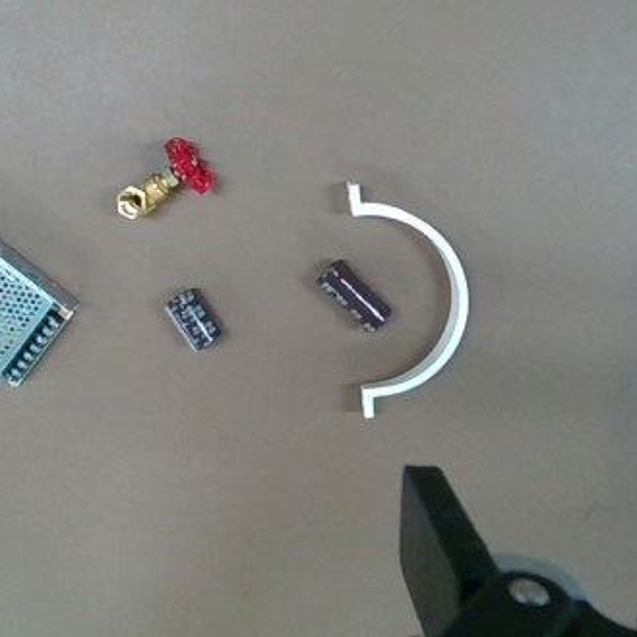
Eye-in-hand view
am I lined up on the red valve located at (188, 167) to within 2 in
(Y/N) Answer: N.
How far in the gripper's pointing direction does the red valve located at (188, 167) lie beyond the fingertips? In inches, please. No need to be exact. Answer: 17 in.
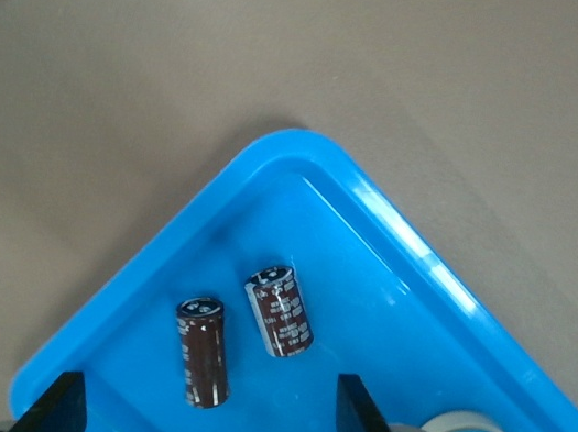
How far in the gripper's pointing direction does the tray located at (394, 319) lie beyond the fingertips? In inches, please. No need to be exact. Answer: 4 in.
